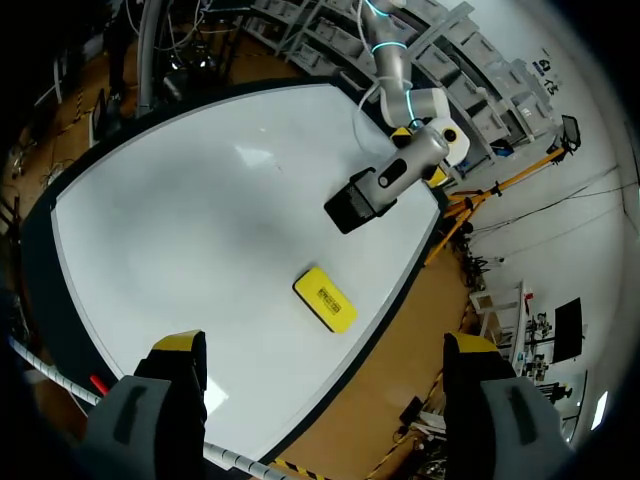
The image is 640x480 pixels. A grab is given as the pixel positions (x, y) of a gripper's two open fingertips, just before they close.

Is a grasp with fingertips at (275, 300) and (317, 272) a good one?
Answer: No

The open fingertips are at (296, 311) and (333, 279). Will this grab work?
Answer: Yes

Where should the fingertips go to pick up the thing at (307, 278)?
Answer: [[309, 324], [340, 288]]

